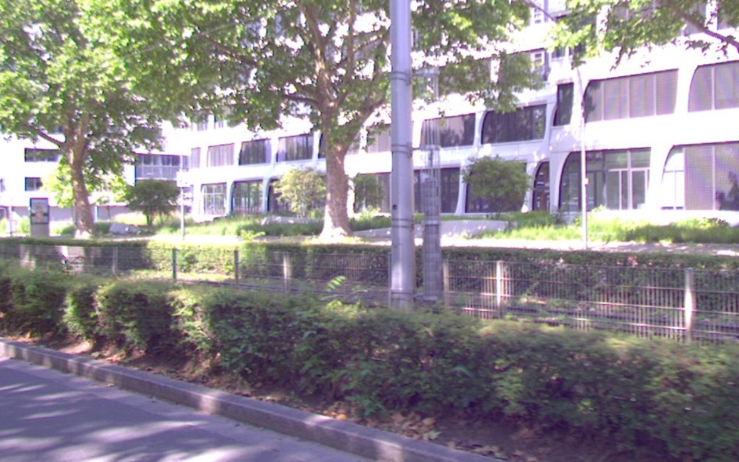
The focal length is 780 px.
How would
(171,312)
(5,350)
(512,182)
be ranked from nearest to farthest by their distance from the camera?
(171,312) < (5,350) < (512,182)

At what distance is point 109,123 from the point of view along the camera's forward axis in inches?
2273

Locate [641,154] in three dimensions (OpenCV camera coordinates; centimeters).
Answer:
(1357, -369, 3778)

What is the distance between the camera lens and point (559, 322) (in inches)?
399

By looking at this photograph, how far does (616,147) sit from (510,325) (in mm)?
30536

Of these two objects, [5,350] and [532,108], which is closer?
[5,350]

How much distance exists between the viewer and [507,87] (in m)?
32.0

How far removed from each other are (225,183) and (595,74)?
43709 mm

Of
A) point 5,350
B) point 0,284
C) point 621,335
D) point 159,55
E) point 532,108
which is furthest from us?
point 532,108

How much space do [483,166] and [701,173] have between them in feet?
32.9

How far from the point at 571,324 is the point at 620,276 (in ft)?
8.57

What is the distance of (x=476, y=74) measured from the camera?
109ft

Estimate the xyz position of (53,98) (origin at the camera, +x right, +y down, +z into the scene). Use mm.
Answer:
(-18800, -7775, 49106)

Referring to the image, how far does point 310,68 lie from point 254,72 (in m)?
4.97

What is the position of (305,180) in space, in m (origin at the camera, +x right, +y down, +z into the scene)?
(-4.06, -3.26, 51.80)

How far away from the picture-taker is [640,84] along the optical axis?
36717mm

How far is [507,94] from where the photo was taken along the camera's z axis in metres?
32.3

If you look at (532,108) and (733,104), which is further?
(532,108)

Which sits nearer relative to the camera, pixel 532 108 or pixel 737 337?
pixel 737 337

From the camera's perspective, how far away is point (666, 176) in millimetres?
36043

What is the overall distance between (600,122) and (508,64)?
28.4 ft

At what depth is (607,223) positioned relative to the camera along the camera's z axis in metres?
33.0

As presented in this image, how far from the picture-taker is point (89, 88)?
46361 mm
